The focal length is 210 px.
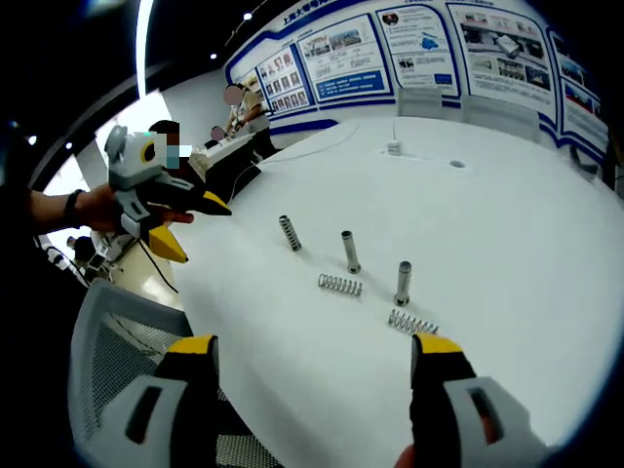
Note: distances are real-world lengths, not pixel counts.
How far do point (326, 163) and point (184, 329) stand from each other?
52.8cm

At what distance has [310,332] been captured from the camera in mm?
203

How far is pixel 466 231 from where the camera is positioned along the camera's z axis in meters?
0.238

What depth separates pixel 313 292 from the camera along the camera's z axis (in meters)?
0.242

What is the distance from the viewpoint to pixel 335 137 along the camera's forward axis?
75.7cm

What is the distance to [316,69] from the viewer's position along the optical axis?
6.590 ft

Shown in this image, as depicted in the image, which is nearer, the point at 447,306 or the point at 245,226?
the point at 447,306

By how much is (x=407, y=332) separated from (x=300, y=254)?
0.599ft

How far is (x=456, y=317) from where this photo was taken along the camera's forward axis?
0.163m

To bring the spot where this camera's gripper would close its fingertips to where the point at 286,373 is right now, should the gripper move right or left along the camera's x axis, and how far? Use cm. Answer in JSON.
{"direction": "left", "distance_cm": 3.4}

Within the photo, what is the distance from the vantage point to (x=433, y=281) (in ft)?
0.669

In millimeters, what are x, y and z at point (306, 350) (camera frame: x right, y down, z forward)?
(-10, 111, 188)

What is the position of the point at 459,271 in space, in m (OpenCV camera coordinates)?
(0.171, 0.036, 0.199)

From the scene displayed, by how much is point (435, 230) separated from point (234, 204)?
48.2cm

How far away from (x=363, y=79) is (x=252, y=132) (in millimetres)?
1450

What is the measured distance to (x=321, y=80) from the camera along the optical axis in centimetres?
210.6

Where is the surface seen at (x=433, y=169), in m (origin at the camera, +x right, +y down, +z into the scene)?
(0.264, -0.163, 0.387)

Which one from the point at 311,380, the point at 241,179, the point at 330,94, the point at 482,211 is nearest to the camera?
the point at 311,380

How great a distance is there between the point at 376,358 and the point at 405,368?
0.096 feet

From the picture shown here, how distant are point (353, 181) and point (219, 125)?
4.613 metres

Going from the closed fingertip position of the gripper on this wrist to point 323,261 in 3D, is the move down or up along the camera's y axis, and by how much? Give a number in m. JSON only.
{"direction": "up", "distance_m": 0.034}

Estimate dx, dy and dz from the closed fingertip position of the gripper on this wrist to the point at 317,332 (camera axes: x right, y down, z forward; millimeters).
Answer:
(-3, 35, 76)

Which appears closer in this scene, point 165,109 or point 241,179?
point 241,179

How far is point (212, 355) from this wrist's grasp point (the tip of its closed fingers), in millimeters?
71

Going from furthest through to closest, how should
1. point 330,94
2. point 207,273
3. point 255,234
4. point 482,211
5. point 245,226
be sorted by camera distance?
point 330,94, point 245,226, point 255,234, point 207,273, point 482,211

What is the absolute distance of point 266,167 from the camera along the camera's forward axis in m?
0.700

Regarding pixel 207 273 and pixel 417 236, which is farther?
pixel 207 273
